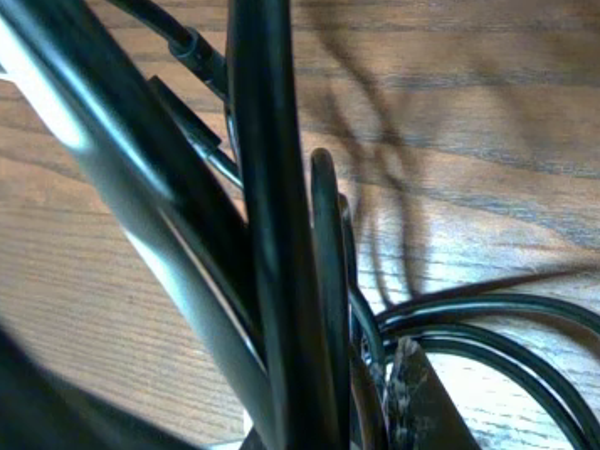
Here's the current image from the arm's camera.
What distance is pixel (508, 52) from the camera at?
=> 151 mm
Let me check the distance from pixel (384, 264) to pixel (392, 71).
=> 63 mm
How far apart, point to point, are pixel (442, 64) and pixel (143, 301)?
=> 154 mm
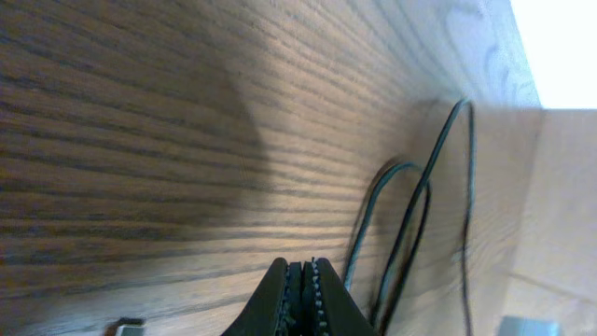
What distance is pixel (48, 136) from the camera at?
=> 70 mm
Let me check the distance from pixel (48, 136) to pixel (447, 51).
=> 257 mm
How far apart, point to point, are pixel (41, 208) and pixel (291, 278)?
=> 64 mm
